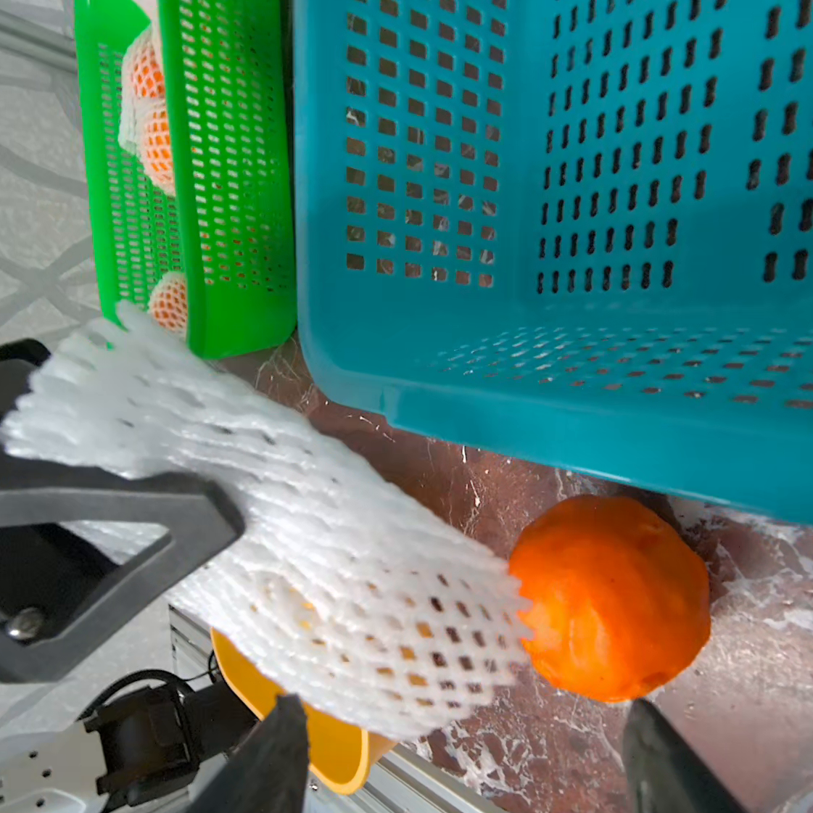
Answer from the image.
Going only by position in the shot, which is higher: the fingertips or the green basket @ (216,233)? the green basket @ (216,233)
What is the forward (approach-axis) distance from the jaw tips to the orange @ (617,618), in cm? 5.7 cm
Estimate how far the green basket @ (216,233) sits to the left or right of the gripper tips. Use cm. 16.8 cm left
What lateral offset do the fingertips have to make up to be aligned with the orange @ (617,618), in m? 0.051 m right
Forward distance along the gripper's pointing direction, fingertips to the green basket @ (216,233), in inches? 11.5 in
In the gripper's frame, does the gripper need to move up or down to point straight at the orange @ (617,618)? down
